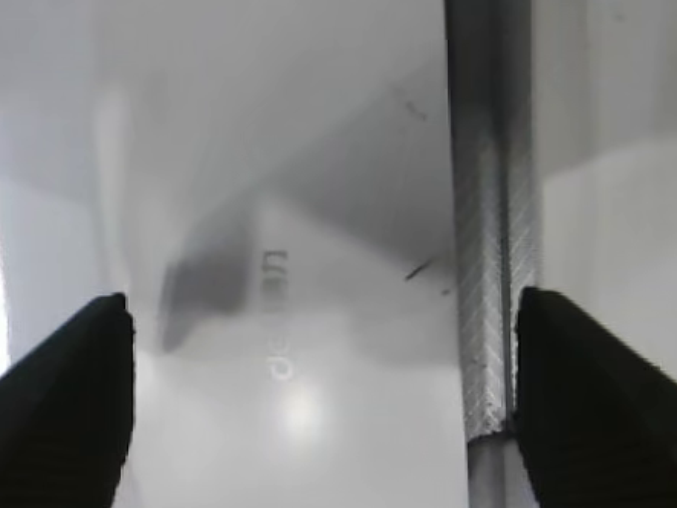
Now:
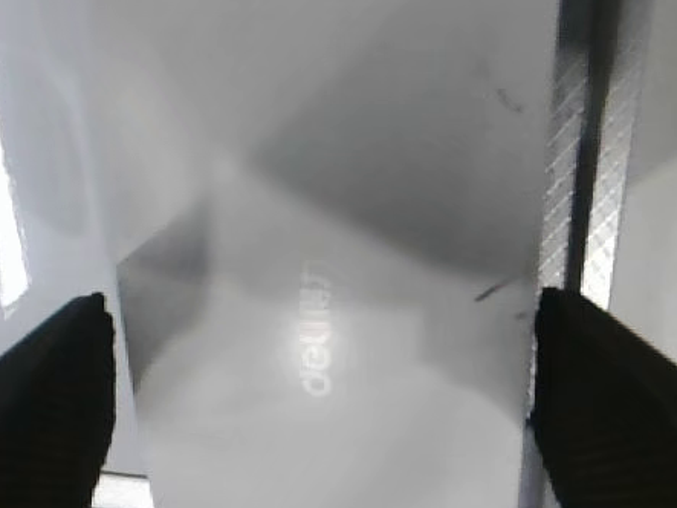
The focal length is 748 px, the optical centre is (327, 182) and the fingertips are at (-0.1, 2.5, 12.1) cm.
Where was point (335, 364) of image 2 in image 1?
[295, 354]
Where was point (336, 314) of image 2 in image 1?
[292, 301]
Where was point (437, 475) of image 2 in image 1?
[392, 456]
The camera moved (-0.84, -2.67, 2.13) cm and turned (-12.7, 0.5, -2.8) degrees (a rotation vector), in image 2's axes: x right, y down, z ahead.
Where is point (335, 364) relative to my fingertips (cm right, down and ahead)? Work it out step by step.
Match in image 1: (295, 354)
Lens distortion: small
Corrected for the turn = (295, 354) rotated by (12.7, -0.5, 2.8) degrees = (285, 183)
Parallax in y = 183 - 364 = -181 px
Pixels from centre = 183 - 182 = 1 px
Depth = (focal length · move down - pixels from centre · move ahead) / parallax = (748 · (-2.67) - 1 · 2.13) / (-181) = (-1997.16 - 2.13) / (-181) = -1999.29 / (-181) = 11.0 cm
Right of the camera = (x - centre x) · depth / focal length = (335 - 327) · 11.0 / 748 = 0.1 cm
Down from the camera = (y - centre y) · depth / focal length = (364 - 182) · 11.0 / 748 = 2.7 cm
From the fingertips = (right, down, depth) - fingertips = (0.1, 2.7, 11.0) - (-0.1, 2.5, 12.1) = (0.2, 0.2, -1.1) cm
Between the fingers? yes
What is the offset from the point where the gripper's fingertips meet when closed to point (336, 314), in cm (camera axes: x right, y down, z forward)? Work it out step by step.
Match in image 1: (292, 301)
Lens distortion: small
Corrected for the turn = (292, 301) rotated by (12.7, -0.5, 2.8) degrees = (284, 132)
Parallax in y = 132 - 314 = -182 px
Pixels from centre = 132 - 182 = -50 px
Depth = (focal length · move down - pixels from centre · move ahead) / parallax = (748 · (-2.67) - (-50) · 2.13) / (-182) = (-1997.16 - (-106.5)) / (-182) = -1890.66 / (-182) = 10.4 cm
Right of the camera = (x - centre x) · depth / focal length = (336 - 327) · 10.4 / 748 = 0.1 cm
Down from the camera = (y - centre y) · depth / focal length = (314 - 182) · 10.4 / 748 = 1.8 cm
From the fingertips = (right, down, depth) - fingertips = (0.1, 1.8, 10.4) - (-0.1, 2.5, 12.1) = (0.2, -0.7, -1.7) cm
Between the fingers? maybe
